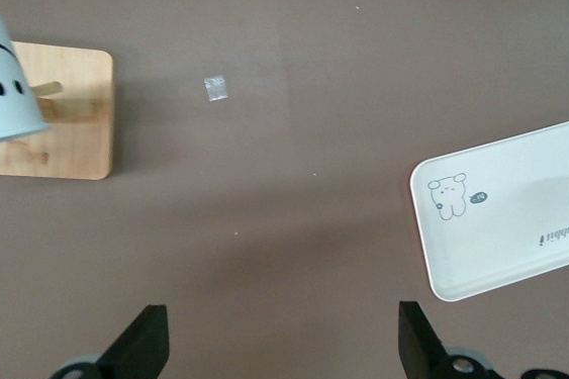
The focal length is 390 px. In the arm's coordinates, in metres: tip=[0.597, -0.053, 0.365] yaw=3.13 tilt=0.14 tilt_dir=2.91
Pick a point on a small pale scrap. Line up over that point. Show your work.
Small pale scrap: at (216, 84)
Where the gripper would land: (265, 178)
Error right in the image ≈ -0.059 m
Error up in the image ≈ 0.126 m
Image right, in the arm's axes = (cos(yaw), sin(yaw)) = (cos(3.13), sin(3.13)) = (-1.000, 0.012)
Image up, in the arm's axes = (-sin(yaw), cos(yaw)) = (-0.012, -1.000)
Move = error right × image right + error up × image up = -0.059 × (-1.000, 0.012) + 0.126 × (-0.012, -1.000) = (0.057, -0.127) m
New position = tip + move = (0.597, -0.053) + (0.057, -0.127) = (0.654, -0.180) m
Distance to move = √(0.057² + (-0.127)²) = 0.139 m
Lined up before moving (within 0.02 m)? 0.139 ≥ 0.02, so no
